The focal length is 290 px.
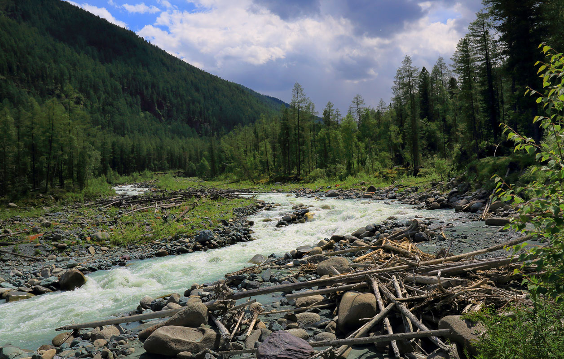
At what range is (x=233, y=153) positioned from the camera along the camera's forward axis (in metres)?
63.1

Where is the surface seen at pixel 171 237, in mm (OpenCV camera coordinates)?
(-5571, 2904, 14383)

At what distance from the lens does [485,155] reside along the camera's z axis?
24.4m

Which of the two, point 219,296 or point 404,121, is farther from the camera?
point 404,121

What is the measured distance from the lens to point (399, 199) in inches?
925

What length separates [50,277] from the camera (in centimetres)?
970

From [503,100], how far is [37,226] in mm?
46508

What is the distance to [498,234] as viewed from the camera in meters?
11.0

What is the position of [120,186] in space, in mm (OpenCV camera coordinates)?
(-37494, 1612, 66188)

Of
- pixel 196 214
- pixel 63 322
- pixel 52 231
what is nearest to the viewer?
pixel 63 322

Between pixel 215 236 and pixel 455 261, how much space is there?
11004mm

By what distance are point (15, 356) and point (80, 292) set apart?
4.20 meters

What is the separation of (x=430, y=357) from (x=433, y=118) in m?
55.8

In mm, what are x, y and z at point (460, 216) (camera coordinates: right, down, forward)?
(9370, 1950, 15039)

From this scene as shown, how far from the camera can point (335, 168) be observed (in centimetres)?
4719

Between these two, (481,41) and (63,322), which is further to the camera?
(481,41)

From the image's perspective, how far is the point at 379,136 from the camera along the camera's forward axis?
58.7 m

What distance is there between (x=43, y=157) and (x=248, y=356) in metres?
36.5

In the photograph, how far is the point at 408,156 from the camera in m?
44.3

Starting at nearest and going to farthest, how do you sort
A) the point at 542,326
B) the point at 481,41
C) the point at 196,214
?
the point at 542,326 → the point at 196,214 → the point at 481,41

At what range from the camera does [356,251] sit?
31.3ft

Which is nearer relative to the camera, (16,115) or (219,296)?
(219,296)

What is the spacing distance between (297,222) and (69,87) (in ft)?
104
